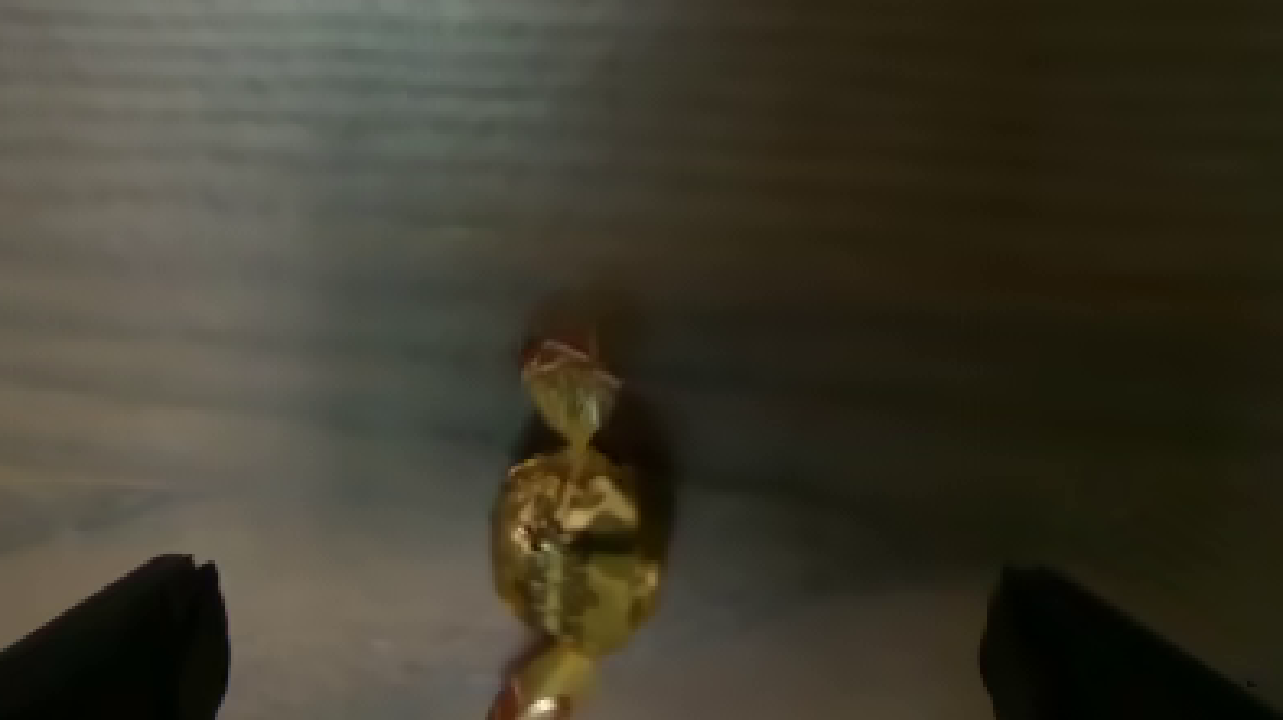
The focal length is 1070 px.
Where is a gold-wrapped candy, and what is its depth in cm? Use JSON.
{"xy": [574, 555], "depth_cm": 12.6}
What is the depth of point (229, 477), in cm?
14.0
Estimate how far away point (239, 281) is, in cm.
13.3
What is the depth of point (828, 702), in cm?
14.3
